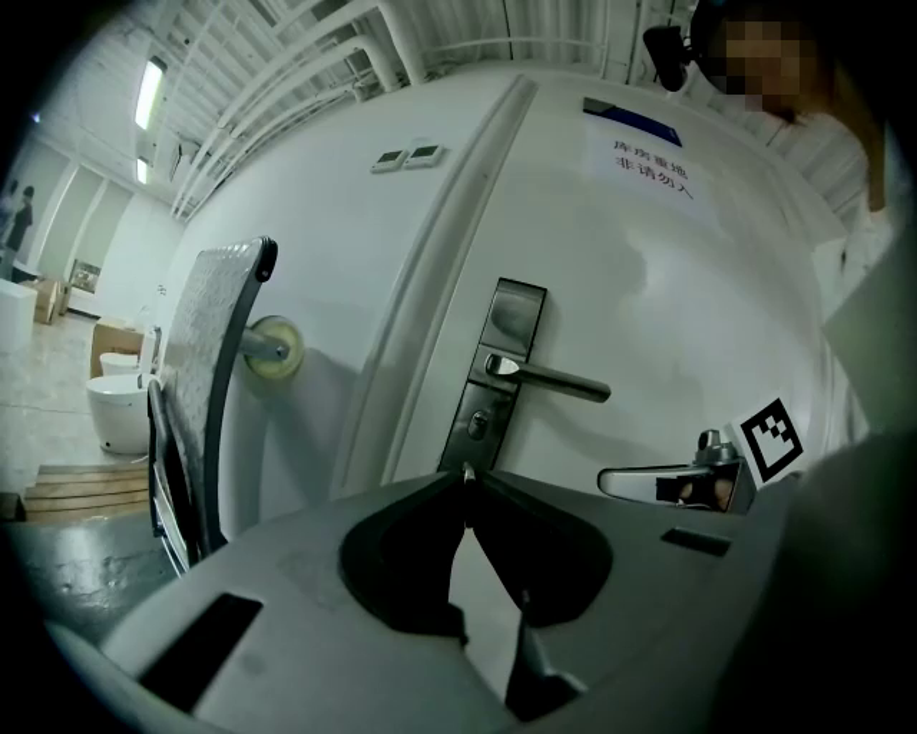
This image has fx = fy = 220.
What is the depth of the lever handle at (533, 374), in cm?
22.3
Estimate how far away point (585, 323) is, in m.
0.26
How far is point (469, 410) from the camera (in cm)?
27.0
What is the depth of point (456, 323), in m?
0.30
